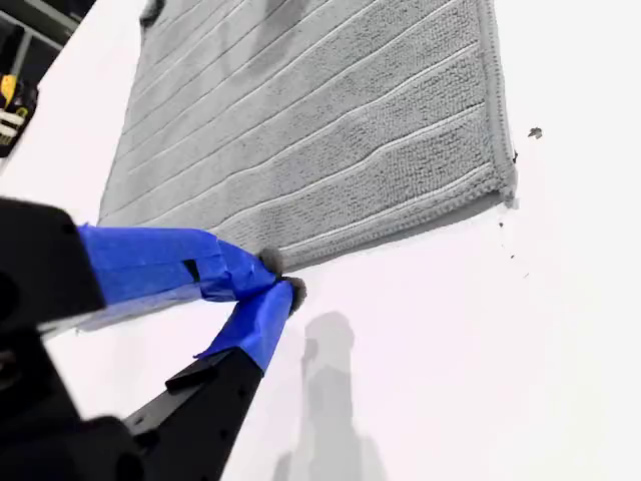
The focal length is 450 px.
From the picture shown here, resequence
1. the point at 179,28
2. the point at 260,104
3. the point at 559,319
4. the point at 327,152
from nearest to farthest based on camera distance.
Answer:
the point at 559,319, the point at 327,152, the point at 260,104, the point at 179,28

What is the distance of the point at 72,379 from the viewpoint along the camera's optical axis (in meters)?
0.275

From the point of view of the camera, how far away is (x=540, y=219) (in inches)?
5.02

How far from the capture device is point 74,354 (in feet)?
0.933

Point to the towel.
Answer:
[331,141]

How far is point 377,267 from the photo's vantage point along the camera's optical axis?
158mm

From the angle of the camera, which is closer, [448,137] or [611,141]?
[611,141]

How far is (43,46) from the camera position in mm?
2256

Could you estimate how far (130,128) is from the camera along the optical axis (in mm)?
354

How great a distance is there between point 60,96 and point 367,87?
21.89 inches

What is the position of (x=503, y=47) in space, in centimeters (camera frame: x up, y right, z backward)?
(6.5, 6.0, -15.4)

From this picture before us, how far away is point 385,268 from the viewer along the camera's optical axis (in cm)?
15.6

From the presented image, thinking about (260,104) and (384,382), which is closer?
(384,382)

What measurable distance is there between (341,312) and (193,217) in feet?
0.387

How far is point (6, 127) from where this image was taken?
2.377 ft

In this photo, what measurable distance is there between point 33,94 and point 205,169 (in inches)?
26.22

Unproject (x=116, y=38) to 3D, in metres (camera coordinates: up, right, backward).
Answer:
(0.215, -0.221, -0.485)

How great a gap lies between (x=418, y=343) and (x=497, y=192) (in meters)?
0.052
